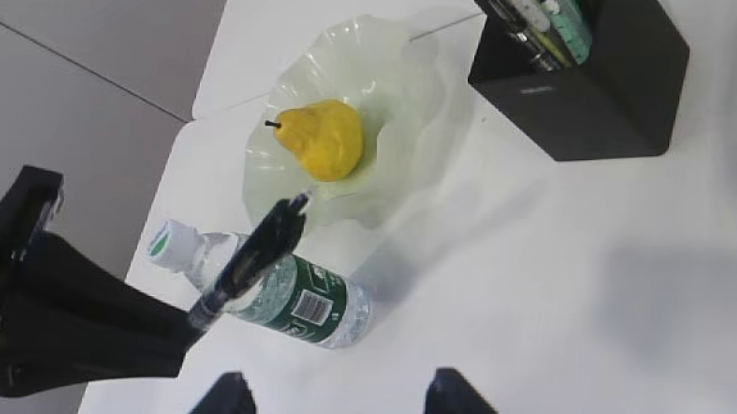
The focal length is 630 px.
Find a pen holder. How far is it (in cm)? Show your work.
Position in the image: (610, 107)
Opposite edges: (505, 114), (685, 44)
Size in the image = √((685 - 505)² + (114 - 44)²) = 193 px
Physical size ≈ 11.2 cm
Depth = focal length × physical size / size in the image = 630 × 11.2 / 193 = 36.6 cm
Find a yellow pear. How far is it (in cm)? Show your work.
Position in the image: (323, 132)
Opposite edges: (301, 108), (354, 167)
Size in the image = √((354 - 301)² + (167 - 108)²) = 79 px
Physical size ≈ 7.0 cm
Depth = focal length × physical size / size in the image = 630 × 7.0 / 79 = 55.8 cm
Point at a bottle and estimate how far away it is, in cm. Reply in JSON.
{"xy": [303, 300], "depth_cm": 45.8}
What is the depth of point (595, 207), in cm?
39.3
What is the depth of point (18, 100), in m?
1.237
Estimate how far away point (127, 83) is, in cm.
138.2
